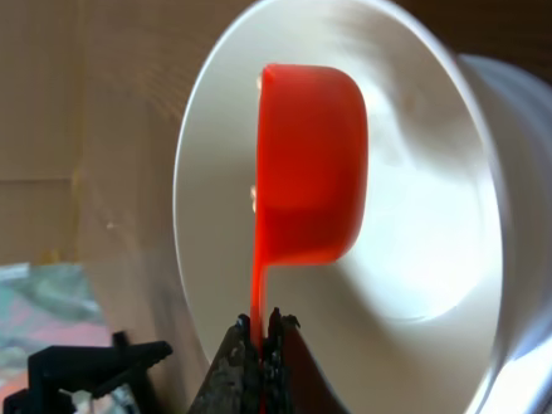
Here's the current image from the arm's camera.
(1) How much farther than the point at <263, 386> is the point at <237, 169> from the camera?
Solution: 15.1 cm
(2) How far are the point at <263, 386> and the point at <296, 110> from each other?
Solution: 6.3 cm
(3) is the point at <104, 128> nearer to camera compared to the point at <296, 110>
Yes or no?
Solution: No
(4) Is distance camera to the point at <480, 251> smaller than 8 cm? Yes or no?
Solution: No
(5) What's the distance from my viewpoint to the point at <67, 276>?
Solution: 97.2 cm
